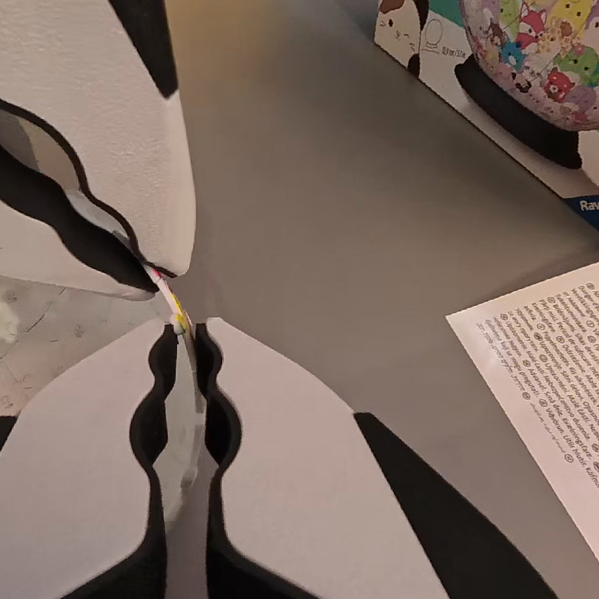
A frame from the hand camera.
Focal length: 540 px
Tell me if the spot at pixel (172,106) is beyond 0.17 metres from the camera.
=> nope
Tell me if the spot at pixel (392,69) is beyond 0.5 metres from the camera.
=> nope
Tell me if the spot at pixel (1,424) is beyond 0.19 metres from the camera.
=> nope
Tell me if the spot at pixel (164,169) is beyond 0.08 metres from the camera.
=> yep
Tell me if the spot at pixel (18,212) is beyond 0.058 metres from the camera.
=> yep
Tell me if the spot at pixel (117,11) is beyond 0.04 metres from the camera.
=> yep
